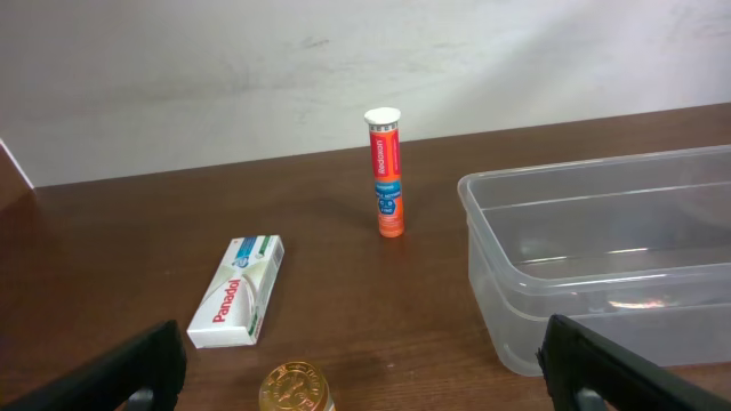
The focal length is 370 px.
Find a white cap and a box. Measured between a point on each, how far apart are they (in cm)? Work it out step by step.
White cap: pixel (382, 115), depth ≈ 34.1 cm
Box: pixel (226, 321), depth ≈ 29.4 cm
Difference in the image plane ≈ 21.5 cm
Depth difference = 34.1 − 29.4 = 4.7 cm
Total distance = √(difference in the image plane² + depth difference²) = √(21.5² + 4.7²) = 22.0 cm
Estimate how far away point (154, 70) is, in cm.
54.4
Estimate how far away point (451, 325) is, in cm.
30.0
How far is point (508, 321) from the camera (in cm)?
23.9
